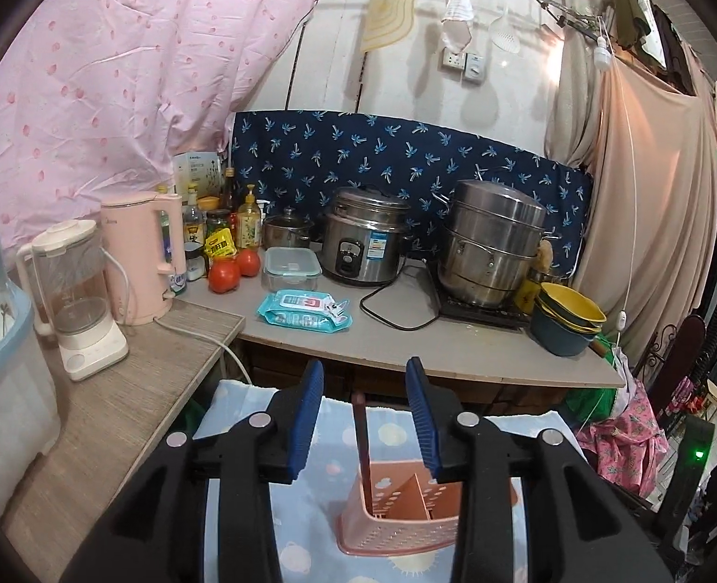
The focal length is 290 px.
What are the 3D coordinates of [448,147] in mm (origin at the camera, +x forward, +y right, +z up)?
(881, 311, 502)

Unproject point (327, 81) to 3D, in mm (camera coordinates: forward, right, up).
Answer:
(908, -126, 824)

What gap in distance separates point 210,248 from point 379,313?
1.783ft

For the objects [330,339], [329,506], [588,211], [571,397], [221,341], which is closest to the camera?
[329,506]

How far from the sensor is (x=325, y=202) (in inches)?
41.05

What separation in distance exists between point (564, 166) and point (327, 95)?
3.183 ft

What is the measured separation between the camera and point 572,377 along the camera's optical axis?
22.45 inches

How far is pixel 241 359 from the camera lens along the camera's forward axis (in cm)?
69.7

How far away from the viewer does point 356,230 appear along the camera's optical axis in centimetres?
75.6

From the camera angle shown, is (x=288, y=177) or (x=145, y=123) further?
(x=288, y=177)

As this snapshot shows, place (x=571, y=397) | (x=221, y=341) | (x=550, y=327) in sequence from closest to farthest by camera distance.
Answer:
(x=221, y=341), (x=550, y=327), (x=571, y=397)

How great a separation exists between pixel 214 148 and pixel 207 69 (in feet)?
1.175

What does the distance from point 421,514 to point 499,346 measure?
1.809 ft

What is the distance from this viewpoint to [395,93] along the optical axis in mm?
911

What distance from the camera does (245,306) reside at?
0.638 m

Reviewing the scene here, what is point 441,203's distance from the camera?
982 mm

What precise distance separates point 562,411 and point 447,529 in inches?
33.39

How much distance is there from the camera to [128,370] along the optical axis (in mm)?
345

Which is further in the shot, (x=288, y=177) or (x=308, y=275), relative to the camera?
(x=288, y=177)

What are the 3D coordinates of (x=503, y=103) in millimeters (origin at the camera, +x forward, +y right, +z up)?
(875, 584, 760)

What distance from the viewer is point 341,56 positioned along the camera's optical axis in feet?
2.816

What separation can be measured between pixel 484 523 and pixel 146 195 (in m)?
0.588

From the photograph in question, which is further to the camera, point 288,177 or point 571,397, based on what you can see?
point 288,177
